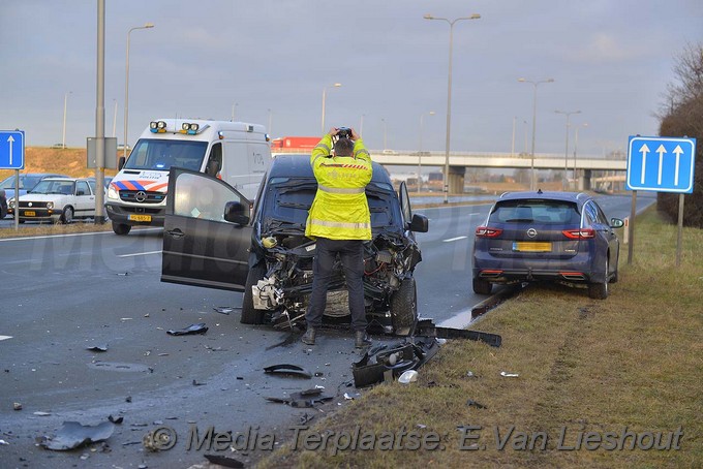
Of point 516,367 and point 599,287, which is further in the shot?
point 599,287

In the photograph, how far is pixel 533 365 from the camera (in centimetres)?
837

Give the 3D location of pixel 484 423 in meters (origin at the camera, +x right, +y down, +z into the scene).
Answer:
(0.87, 1.24, 6.28)

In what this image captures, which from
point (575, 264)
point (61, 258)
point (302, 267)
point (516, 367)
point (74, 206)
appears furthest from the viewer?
point (74, 206)

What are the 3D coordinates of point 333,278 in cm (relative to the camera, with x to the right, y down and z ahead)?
(-19, 45, 988)

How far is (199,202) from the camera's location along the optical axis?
11.3 m

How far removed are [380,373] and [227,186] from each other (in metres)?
4.39

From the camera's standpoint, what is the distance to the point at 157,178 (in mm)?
23438

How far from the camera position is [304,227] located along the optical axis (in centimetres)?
1027

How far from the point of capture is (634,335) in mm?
10445

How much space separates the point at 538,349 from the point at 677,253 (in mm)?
10103

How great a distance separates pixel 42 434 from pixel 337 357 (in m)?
3.45

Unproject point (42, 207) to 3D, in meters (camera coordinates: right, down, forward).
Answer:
(-9.33, -0.83, 28.89)

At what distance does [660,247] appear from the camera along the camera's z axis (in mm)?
25469

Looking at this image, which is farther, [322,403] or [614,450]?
[322,403]

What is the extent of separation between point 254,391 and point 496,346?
2792 millimetres

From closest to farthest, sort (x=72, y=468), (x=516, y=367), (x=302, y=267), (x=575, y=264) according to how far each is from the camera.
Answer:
(x=72, y=468), (x=516, y=367), (x=302, y=267), (x=575, y=264)

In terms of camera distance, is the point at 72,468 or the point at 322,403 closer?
the point at 72,468

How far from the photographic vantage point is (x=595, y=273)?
13.4 meters

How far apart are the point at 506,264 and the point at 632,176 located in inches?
201

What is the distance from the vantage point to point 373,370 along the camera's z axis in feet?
24.6

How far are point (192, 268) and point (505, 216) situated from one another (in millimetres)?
5219

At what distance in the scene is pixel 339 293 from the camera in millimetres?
9844
